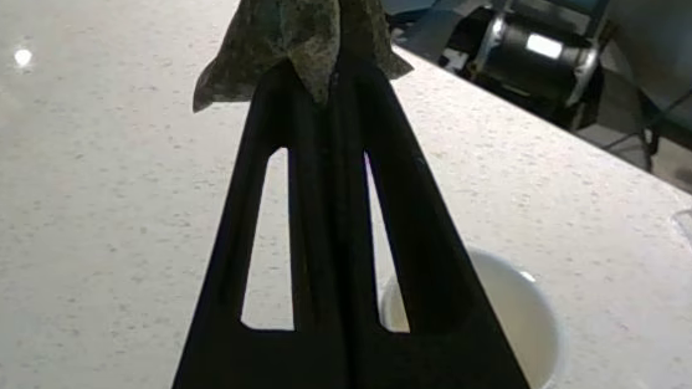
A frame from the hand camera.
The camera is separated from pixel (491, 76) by 140.2 centimeters.
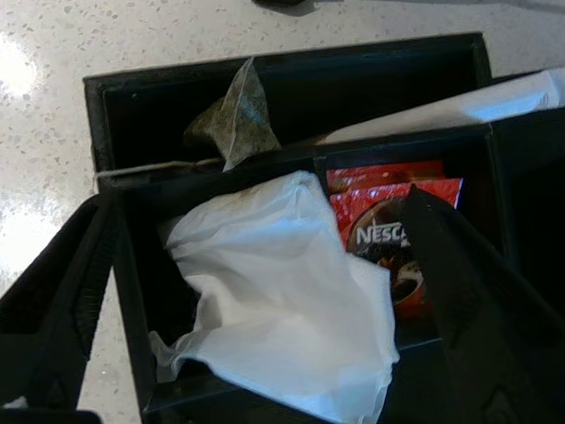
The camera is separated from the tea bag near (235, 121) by 15.3 centimeters.
